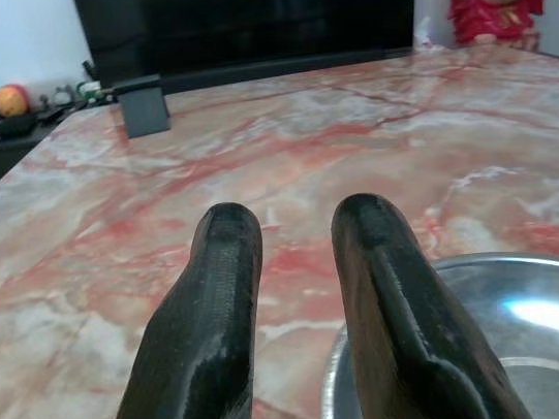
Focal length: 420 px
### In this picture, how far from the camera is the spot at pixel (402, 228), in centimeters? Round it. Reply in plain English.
The spot at pixel (402, 228) has a depth from the camera of 9 cm.

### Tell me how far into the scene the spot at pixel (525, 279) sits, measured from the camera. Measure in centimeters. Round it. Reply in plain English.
Relative to the camera, the spot at pixel (525, 279) sits at a depth of 23 cm.

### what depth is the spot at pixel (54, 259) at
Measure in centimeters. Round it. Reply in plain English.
Seen from the camera, the spot at pixel (54, 259) lies at a depth of 36 cm.

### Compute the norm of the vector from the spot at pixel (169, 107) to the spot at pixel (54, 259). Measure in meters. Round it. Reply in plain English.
The distance separating the spot at pixel (169, 107) and the spot at pixel (54, 259) is roughly 0.44 m.

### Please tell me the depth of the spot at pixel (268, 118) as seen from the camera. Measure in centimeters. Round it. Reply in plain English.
The spot at pixel (268, 118) appears at a camera distance of 61 cm.

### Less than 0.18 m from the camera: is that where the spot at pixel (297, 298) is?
No.

